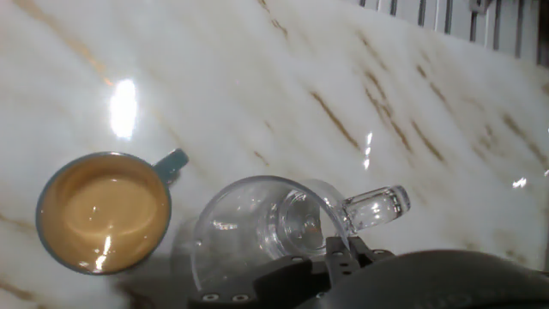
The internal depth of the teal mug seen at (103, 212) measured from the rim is 10.0 centimeters.
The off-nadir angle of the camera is 21°.
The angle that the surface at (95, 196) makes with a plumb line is 77°.
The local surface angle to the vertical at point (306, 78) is 90°.
